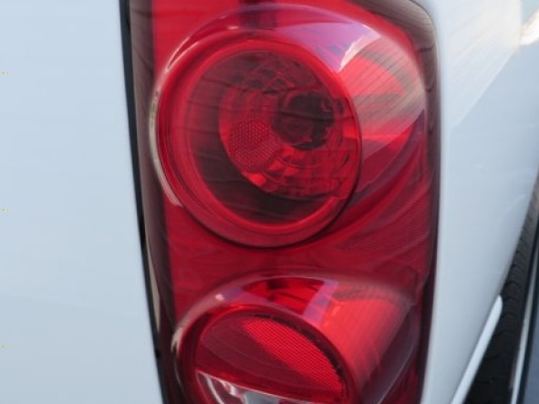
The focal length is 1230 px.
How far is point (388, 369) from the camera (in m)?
1.15
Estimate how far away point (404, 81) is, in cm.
108.5
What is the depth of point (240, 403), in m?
1.16
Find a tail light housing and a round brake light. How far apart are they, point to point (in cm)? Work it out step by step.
Tail light housing: at (282, 194), depth ~ 108.8 cm
Round brake light: at (258, 134), depth ~ 107.3 cm
Offset across the image ~ 5.6 cm
Depth offset = 108.8 - 107.3 = 1.5 cm
Distance = sqrt(offset across the image**2 + depth offset**2) = sqrt(5.6**2 + 1.5**2) = 5.8 cm
